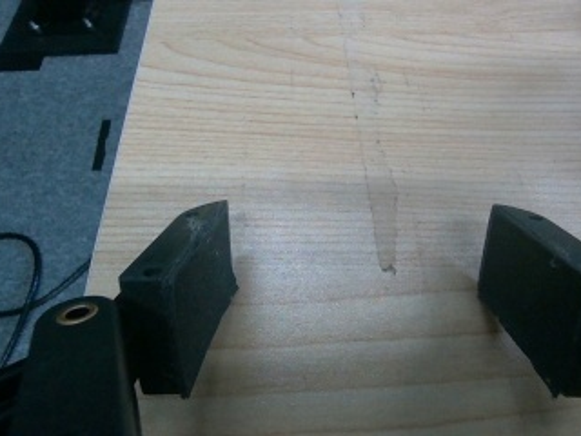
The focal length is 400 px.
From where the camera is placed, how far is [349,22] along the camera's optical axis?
15.6 centimetres

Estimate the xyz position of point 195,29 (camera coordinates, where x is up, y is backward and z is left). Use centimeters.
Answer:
(7.4, -15.8, 3.7)

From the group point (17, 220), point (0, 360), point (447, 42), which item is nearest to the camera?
point (447, 42)

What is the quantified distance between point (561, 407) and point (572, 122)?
0.096 meters

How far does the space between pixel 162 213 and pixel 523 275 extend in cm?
9.6

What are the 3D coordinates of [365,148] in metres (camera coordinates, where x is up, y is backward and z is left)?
(0.023, -0.126, -0.025)

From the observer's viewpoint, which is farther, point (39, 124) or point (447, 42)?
point (39, 124)

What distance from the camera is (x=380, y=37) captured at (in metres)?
0.151

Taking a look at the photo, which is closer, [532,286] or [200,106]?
[532,286]

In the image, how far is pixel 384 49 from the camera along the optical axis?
14.7 centimetres

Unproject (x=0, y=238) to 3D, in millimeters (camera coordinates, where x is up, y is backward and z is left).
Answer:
(-43, -852, 591)

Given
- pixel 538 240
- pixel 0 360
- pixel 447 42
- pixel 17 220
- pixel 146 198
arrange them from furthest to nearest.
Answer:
1. pixel 17 220
2. pixel 0 360
3. pixel 447 42
4. pixel 146 198
5. pixel 538 240

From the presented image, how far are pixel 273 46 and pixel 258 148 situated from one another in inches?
1.91

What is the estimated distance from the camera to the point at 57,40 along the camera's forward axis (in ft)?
3.651

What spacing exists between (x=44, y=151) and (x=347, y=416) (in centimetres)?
104.6

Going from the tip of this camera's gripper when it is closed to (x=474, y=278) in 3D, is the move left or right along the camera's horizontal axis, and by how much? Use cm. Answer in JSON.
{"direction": "right", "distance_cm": 3.2}

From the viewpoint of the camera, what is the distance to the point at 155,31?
158mm

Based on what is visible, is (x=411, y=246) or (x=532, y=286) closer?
(x=532, y=286)

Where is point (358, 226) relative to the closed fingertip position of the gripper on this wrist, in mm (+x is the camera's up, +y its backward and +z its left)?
(5, -1, -1)

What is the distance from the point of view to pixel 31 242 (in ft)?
2.764

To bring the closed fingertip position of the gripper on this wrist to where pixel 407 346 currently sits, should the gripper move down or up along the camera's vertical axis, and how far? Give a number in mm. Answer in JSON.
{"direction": "down", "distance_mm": 24}

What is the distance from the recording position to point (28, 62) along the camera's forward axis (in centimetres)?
108.2

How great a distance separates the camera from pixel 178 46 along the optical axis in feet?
0.504

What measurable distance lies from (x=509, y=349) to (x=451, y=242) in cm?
3.1

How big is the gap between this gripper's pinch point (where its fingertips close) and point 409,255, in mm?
16

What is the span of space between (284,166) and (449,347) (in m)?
0.070

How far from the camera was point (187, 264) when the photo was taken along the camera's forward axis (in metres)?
0.069
